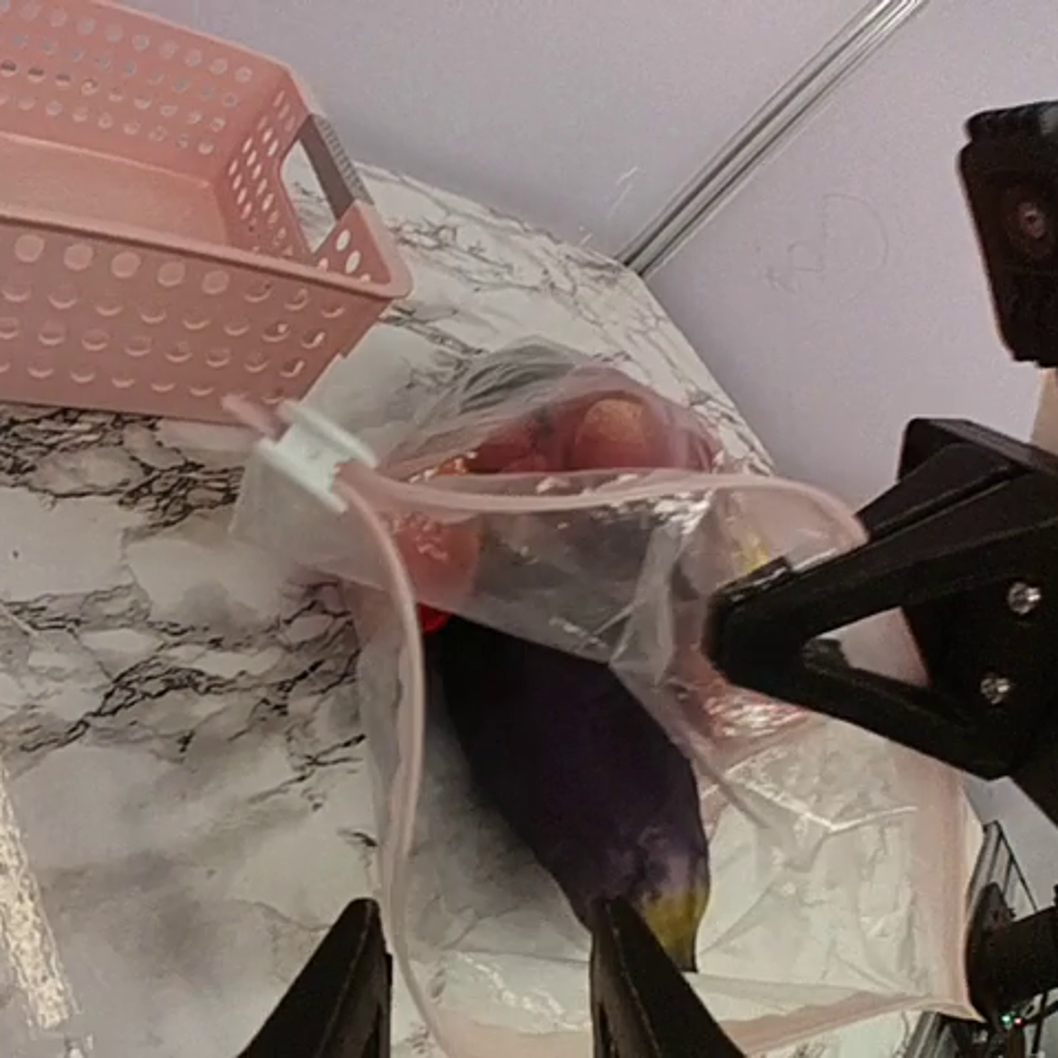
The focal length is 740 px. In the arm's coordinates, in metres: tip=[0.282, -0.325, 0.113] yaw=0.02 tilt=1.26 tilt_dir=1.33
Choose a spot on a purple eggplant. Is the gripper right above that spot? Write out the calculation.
Purple eggplant: pixel (585, 776)
Going straight down, the gripper lands at: (225, 990)
Offset right in the image ~ 0.074 m
Offset up in the image ~ 0.063 m
Image right, in the arm's axes = (cos(yaw), sin(yaw)) = (cos(0.02), sin(0.02)) = (1.000, 0.020)
Image up, in the arm's axes = (-sin(yaw), cos(yaw)) = (-0.020, 1.000)
Move = offset right * image right + offset up * image up = 0.074 * (1.000, 0.020) + 0.063 * (-0.020, 1.000) = (0.073, 0.064) m
Goal = tip + move = (0.282, -0.325) + (0.073, 0.064) = (0.355, -0.261) m
Length of the move = sqrt(0.073**2 + 0.064**2) = 0.097 m
Lined up (within 0.02 m)? 0.097 >= 0.02, so no
